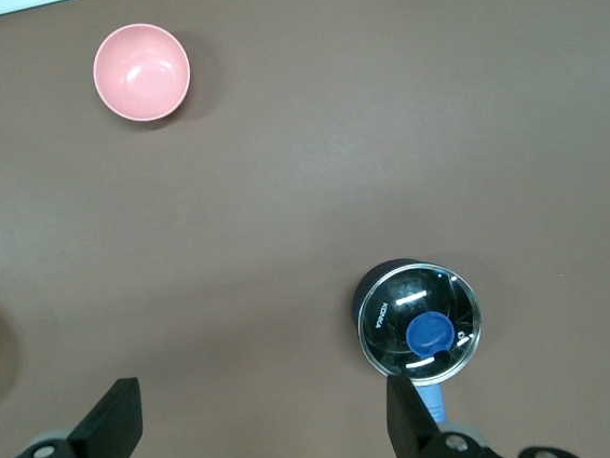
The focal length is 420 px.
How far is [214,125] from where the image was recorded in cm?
64.1

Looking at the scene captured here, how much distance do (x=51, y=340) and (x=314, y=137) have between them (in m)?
0.527

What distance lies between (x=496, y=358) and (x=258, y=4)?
66.5 cm

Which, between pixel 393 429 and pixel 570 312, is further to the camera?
pixel 570 312

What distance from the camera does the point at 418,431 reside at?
11.4 cm

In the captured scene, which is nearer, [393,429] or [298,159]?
[393,429]

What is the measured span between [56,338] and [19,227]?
0.185 meters

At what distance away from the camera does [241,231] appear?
0.648m

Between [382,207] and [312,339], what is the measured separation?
23.4 centimetres

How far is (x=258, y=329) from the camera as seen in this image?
657 mm

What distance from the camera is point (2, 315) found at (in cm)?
64.3

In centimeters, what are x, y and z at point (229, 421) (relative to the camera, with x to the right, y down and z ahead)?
(-12.2, 31.0, 66.3)

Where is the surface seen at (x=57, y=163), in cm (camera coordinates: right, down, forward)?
(-38.6, -10.2, 63.7)

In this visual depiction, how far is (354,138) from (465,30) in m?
0.236

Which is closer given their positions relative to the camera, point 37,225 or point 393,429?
point 393,429

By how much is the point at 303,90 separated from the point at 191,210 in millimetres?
253

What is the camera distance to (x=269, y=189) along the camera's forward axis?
647mm

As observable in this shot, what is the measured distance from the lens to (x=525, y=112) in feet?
2.140

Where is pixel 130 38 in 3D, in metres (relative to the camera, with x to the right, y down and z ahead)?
(-0.251, -0.274, 0.589)

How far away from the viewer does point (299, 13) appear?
2.084ft

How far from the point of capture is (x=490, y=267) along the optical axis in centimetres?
66.3
